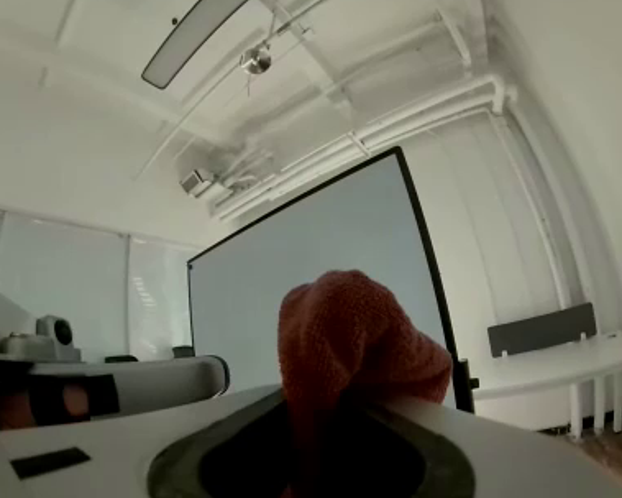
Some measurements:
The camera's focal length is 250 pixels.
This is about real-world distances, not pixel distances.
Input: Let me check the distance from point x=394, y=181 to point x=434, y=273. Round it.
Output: Approx. 0.3 m.
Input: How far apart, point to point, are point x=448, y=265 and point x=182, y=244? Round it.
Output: Approx. 2.8 m.
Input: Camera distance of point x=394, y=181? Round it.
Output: Approx. 0.7 m.
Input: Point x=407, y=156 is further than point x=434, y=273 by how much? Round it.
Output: Approx. 1.7 m.
